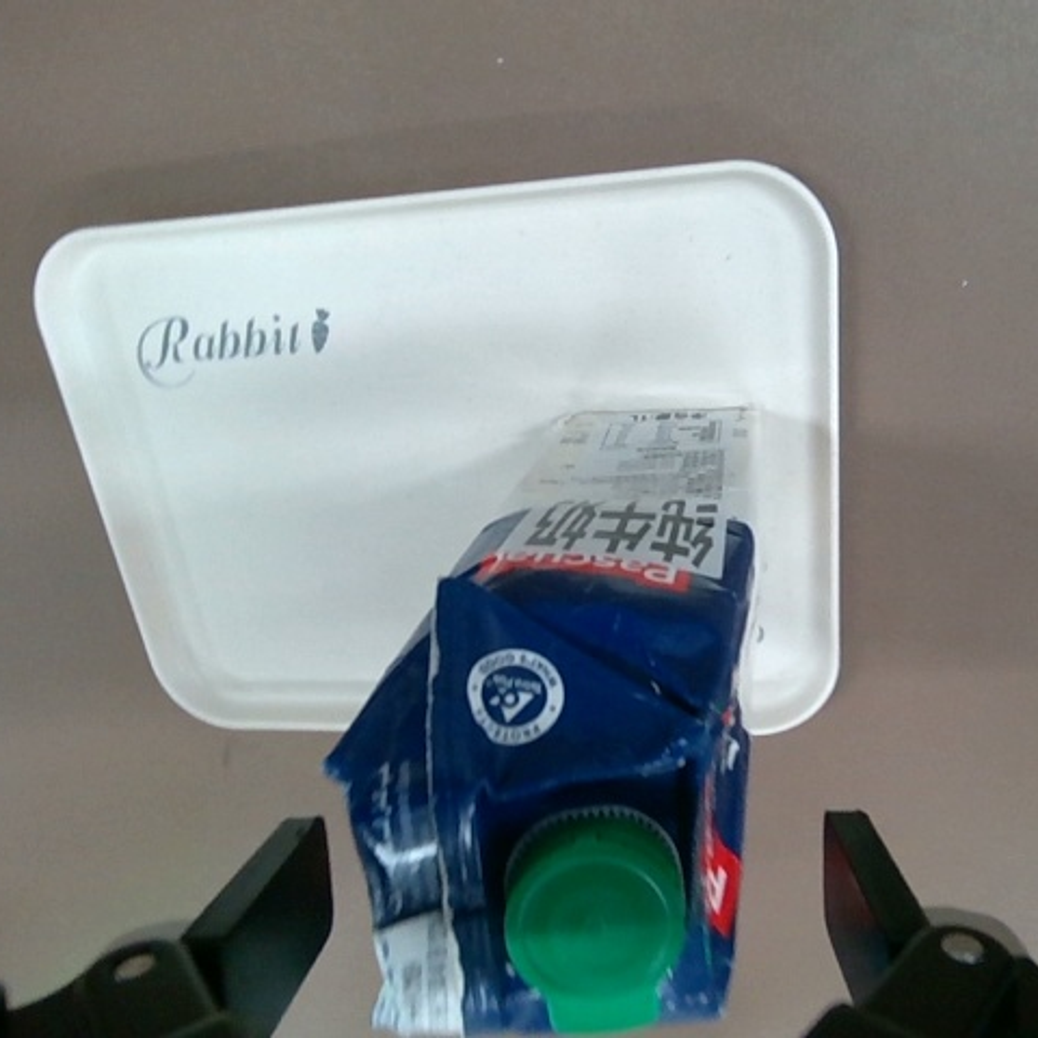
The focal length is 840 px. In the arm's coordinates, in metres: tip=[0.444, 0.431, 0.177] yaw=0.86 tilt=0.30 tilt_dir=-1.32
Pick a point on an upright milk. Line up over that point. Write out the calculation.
Upright milk: at (563, 781)
Going straight down, the gripper lands at: (577, 827)
Error right in the image: about 0.003 m
Error up in the image: about 0.025 m
Image right, in the arm's axes = (cos(yaw), sin(yaw)) = (cos(0.86), sin(0.86)) = (0.652, 0.758)
Image up, in the arm's axes = (-sin(yaw), cos(yaw)) = (-0.758, 0.652)
Move = error right * image right + error up * image up = 0.003 * (0.652, 0.758) + 0.025 * (-0.758, 0.652) = (-0.017, 0.019) m
Goal = tip + move = (0.444, 0.431) + (-0.017, 0.019) = (0.427, 0.450) m
Distance to move = sqrt((-0.017)^2 + 0.019^2) = 0.025 m
Lined up before the move (within 0.02 m)? 0.025 >= 0.02, so no
